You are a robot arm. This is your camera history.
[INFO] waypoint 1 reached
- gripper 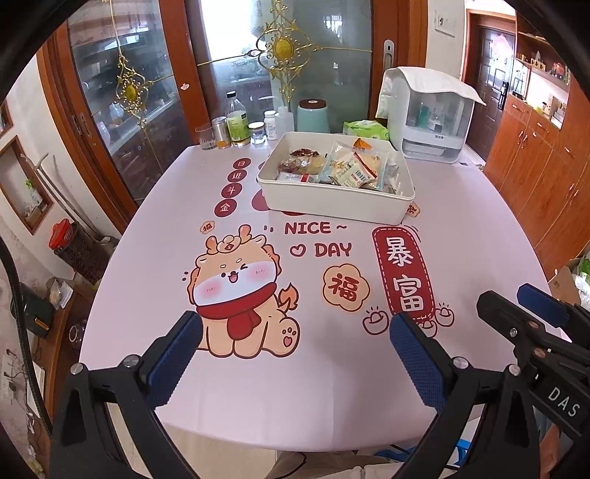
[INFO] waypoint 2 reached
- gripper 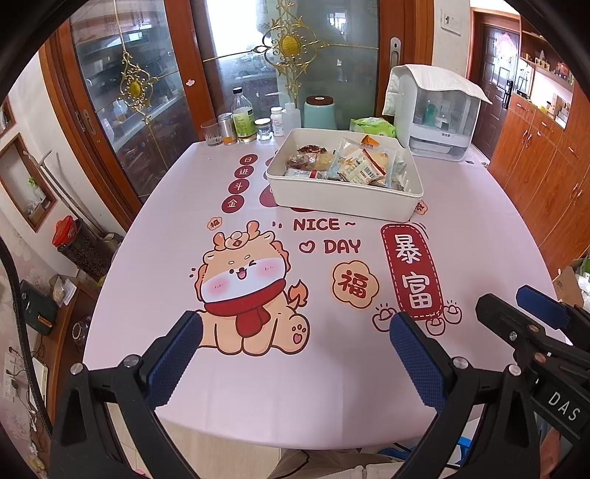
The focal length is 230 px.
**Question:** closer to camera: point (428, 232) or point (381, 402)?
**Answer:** Comparing point (428, 232) with point (381, 402), the nearer to the camera is point (381, 402).

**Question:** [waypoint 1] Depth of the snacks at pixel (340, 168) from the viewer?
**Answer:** Seen from the camera, the snacks at pixel (340, 168) lie at a depth of 47.5 centimeters.

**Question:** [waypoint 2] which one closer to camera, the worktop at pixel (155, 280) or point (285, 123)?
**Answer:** Measured from the camera, the closer of the worktop at pixel (155, 280) and point (285, 123) is the worktop at pixel (155, 280).

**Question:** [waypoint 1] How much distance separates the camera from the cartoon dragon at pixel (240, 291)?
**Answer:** The picture puts the cartoon dragon at pixel (240, 291) at a depth of 38.0 centimeters.

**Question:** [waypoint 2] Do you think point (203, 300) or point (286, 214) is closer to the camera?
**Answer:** Between point (203, 300) and point (286, 214), the one that comes first in depth is point (203, 300).

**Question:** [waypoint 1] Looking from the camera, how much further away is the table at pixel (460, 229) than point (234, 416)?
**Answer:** The extra depth of the table at pixel (460, 229) over point (234, 416) is 17.7 centimeters.

